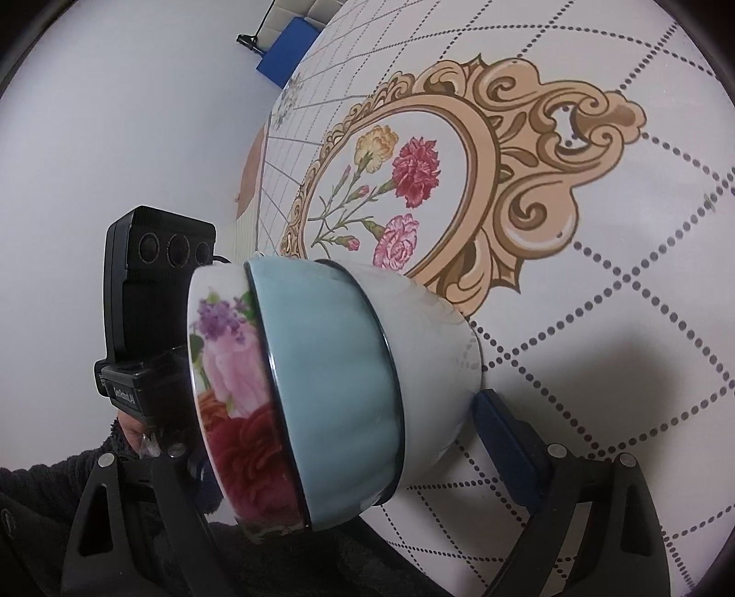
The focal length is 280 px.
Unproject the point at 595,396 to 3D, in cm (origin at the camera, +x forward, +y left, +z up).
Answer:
(7.7, -8.7, -3.2)

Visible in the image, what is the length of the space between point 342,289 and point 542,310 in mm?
80

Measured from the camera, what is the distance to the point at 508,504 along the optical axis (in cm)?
10.4

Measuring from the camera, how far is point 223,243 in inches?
32.18

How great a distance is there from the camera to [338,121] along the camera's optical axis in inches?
9.46

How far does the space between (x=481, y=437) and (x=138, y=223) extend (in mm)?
197

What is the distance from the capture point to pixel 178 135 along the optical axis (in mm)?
666

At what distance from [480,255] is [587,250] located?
0.053 meters

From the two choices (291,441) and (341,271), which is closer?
(291,441)

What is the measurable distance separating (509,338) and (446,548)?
147 mm

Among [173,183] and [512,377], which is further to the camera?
[173,183]

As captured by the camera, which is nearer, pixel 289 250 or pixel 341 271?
pixel 341 271

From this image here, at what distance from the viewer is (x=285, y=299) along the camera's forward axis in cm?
7.2

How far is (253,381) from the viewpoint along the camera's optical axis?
6.1cm

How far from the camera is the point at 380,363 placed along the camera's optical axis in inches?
3.14

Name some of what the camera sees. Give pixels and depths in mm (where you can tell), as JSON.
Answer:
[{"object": "blue box", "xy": [290, 64]}, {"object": "flower-painted inner bowl", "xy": [230, 368], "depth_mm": 60}]

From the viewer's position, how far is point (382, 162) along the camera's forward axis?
183mm

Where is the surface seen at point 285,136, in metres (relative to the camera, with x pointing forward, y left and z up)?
(0.407, 0.136, 0.303)
